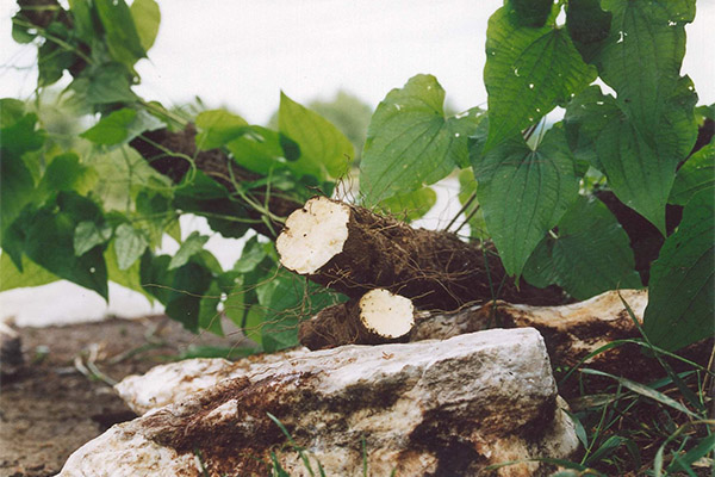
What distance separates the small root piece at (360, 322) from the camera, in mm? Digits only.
584

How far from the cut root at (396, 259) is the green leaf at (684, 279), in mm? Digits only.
173

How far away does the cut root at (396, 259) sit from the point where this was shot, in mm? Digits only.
599

